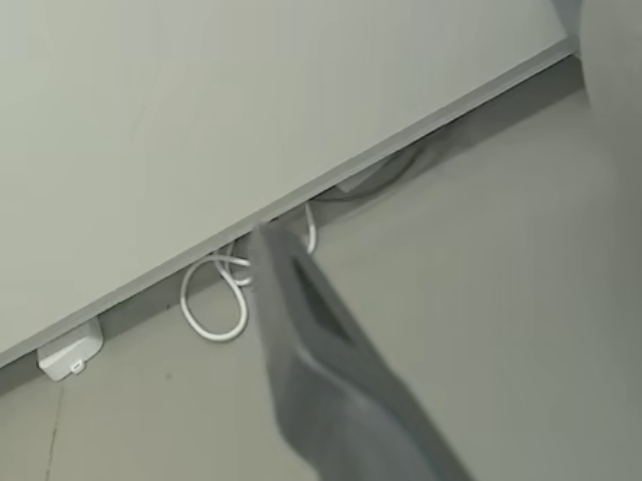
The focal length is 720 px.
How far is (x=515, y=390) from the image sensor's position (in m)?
0.657

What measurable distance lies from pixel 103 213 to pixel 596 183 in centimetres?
50.5

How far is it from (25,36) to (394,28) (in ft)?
1.210

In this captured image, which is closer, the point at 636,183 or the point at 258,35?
the point at 636,183

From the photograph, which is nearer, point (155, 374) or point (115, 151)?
point (115, 151)

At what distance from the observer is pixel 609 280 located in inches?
27.10

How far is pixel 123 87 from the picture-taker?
2.339 ft

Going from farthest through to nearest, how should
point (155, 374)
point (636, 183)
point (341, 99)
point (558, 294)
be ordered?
point (155, 374)
point (341, 99)
point (558, 294)
point (636, 183)

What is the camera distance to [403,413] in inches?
3.03

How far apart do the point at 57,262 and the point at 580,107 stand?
0.608 meters

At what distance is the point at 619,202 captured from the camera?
0.738 metres

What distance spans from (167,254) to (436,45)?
1.244 ft

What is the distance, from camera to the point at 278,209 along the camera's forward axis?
84.8 centimetres

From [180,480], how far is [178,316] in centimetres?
23.5

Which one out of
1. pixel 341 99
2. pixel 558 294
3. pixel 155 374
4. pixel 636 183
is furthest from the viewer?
pixel 155 374

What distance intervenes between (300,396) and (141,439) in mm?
775

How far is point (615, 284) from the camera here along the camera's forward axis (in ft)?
2.238

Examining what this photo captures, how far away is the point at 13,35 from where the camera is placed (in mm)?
651

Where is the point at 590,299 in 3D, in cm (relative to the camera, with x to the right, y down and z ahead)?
(21.9, 4.8, 68.3)

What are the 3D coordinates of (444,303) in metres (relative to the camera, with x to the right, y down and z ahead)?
(0.112, 0.060, 0.747)

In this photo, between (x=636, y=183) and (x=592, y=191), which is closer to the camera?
(x=636, y=183)

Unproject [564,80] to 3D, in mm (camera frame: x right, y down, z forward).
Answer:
(261, -179, 880)

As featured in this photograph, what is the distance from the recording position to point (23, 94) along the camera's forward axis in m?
0.692
